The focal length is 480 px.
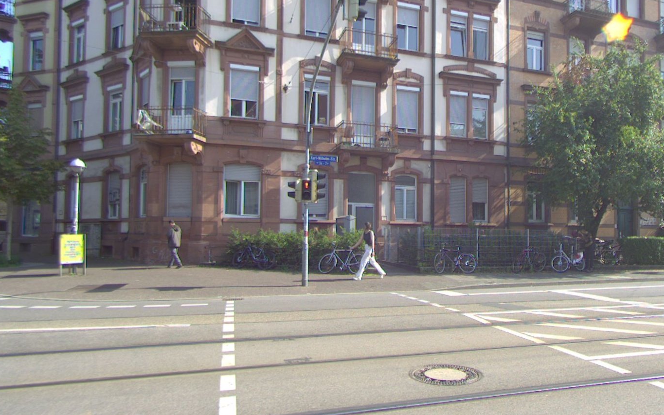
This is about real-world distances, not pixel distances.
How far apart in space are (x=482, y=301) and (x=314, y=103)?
43.6 feet

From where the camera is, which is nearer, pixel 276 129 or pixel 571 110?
pixel 571 110

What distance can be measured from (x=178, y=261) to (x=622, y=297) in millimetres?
14326

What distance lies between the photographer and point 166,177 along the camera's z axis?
1941 centimetres

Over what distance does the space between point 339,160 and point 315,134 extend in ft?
4.66

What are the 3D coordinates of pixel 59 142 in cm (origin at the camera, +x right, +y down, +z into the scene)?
(-1340, -309, 2558)

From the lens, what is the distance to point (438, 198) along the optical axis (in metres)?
21.1

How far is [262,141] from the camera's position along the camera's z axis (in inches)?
761

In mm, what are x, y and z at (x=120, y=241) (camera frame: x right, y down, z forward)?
(-8843, 1383, 21489)

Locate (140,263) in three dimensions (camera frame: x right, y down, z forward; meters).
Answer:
(-6.60, 1.89, 17.59)

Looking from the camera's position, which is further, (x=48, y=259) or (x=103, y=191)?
(x=103, y=191)

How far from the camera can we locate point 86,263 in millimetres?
18001

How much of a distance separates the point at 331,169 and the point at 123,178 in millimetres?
9204

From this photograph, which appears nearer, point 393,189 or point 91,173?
point 393,189

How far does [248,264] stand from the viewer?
17.2 metres

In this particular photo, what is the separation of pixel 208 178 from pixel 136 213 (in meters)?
3.63

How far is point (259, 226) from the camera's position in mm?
17945

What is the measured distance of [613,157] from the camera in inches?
672

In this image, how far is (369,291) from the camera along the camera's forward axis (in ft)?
37.6

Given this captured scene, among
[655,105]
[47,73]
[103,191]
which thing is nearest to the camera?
[655,105]

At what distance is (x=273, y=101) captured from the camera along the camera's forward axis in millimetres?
19628

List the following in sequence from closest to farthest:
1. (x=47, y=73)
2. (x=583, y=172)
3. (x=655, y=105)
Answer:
(x=583, y=172), (x=655, y=105), (x=47, y=73)

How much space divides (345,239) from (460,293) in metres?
6.74
